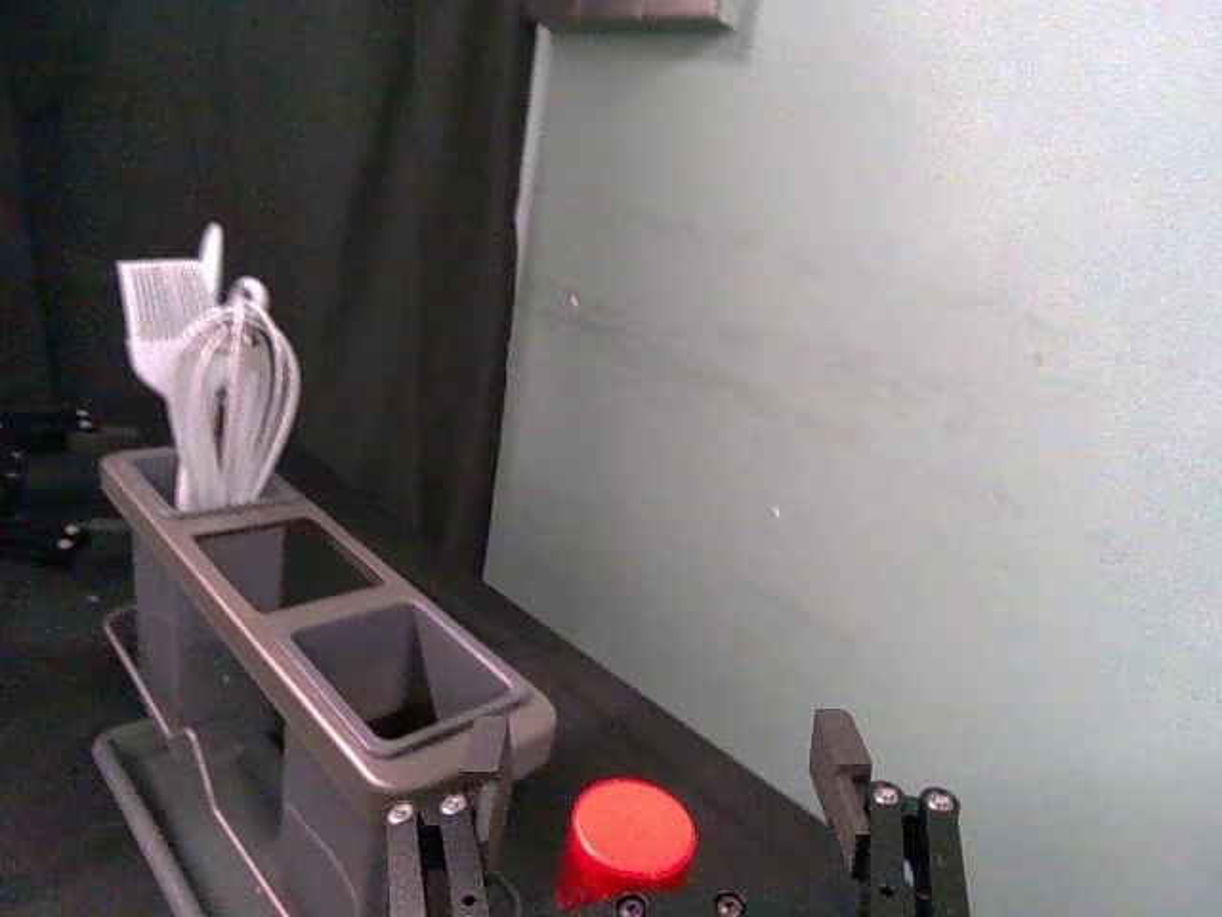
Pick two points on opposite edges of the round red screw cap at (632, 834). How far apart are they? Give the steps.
True span ≈ 3.0 cm
Opposite edges: (566, 847), (693, 823)
Span in the image = √((693 − 566)² + (847 − 823)²) = 129 px
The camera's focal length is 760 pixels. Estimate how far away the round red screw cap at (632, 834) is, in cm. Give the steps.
Distance = focal length × true span ÷ span in the image = 760 × 3.0 ÷ 129 = 17.7 cm
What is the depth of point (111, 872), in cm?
31.3
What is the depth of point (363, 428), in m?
0.978
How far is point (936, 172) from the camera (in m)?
0.620
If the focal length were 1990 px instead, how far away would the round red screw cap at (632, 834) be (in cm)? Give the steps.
Distance = focal length × true span ÷ span in the image = 1990 × 3.0 ÷ 129 = 46.3 cm
